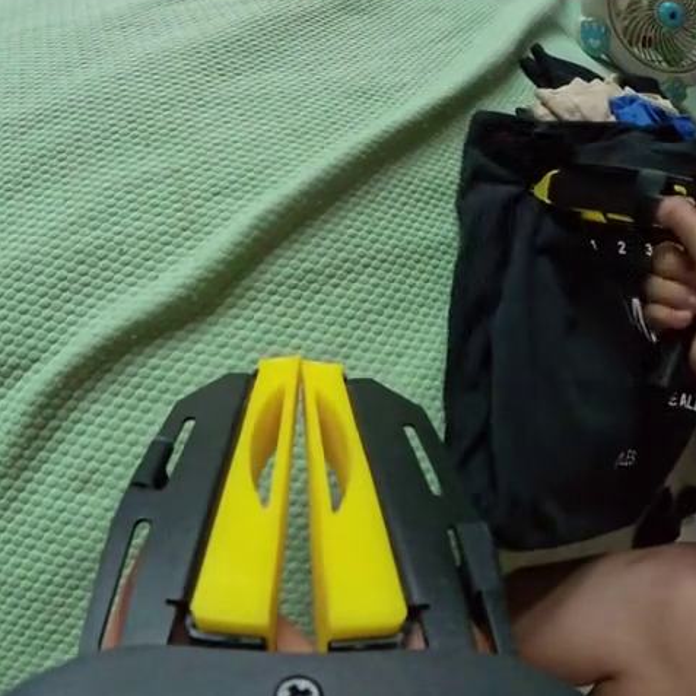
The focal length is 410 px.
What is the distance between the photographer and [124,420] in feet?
0.632

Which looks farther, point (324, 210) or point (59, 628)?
point (324, 210)

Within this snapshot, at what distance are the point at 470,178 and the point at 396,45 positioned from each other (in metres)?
0.196

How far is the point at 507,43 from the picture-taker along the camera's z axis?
0.371m

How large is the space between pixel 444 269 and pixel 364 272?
0.197 ft

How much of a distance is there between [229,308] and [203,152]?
4.60 inches

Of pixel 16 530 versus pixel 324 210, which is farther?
pixel 324 210

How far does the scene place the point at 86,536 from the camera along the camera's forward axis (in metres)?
0.171

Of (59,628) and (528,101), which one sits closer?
(59,628)

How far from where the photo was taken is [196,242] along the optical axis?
0.229 metres

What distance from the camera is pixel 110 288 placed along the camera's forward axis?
0.679 feet

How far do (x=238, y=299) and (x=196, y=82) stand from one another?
19.2cm

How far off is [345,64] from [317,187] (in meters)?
0.164

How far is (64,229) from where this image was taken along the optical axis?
20.5 centimetres

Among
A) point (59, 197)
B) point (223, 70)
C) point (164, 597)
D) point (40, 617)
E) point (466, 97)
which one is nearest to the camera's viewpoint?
point (164, 597)

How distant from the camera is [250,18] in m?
0.306

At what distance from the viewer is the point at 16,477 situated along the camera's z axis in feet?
0.545

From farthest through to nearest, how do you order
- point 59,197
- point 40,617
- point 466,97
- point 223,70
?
point 466,97 → point 223,70 → point 59,197 → point 40,617

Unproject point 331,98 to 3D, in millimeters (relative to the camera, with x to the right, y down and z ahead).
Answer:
(-9, -202, 298)

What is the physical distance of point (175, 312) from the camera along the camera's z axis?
0.213 m

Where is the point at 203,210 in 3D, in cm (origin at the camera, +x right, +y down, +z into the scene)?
(-8.8, -8.6, 23.7)

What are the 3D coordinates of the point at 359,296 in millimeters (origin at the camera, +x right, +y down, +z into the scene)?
(7, -32, 253)

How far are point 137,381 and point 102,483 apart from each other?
5.8 cm
